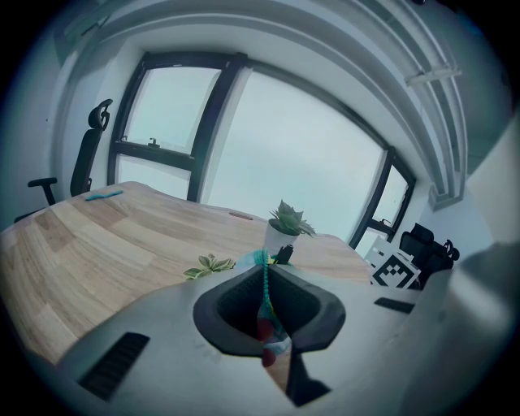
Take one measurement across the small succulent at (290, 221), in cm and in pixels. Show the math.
Real span ≈ 13.8 cm
Opposite edges: (274, 212), (314, 234)
Span in pixels = √((314 − 274)² + (234 − 212)²) = 46 px
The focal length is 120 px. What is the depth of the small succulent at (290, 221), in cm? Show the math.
Distance = focal length × real span / span in pixels = 120 × 13.8 / 46 = 36.0 cm
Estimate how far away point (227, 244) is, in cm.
36.1
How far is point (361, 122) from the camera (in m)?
0.80
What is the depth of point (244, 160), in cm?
87.1
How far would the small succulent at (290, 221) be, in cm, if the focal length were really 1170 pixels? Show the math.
Distance = focal length × real span / span in pixels = 1170 × 13.8 / 46 = 351.0 cm
